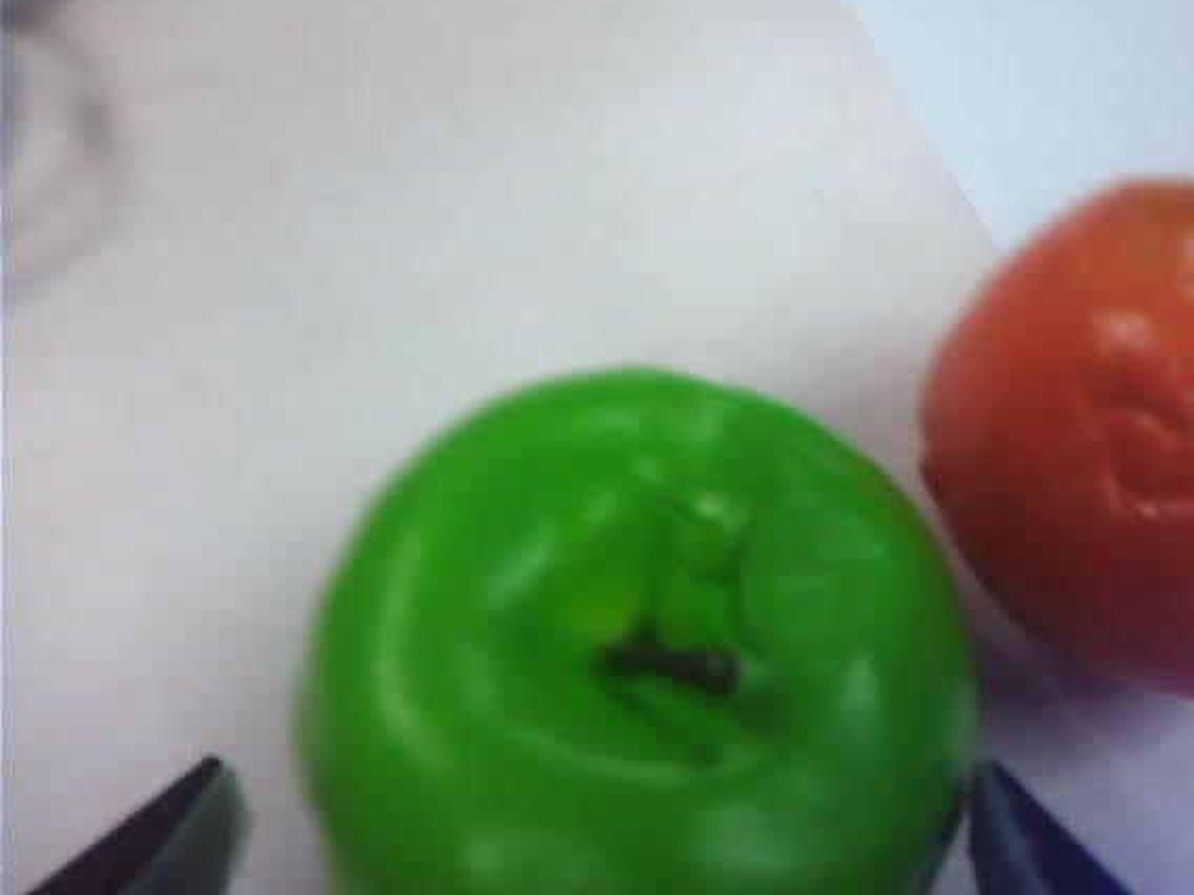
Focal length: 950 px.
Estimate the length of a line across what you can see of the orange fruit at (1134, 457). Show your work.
Physical size ≈ 6.8 cm
Endpoints: (1134, 183), (1134, 681)
Apparent size = 681 - 183 = 498 px
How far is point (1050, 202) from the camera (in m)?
0.211
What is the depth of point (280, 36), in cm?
23.2
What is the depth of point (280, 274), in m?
0.197
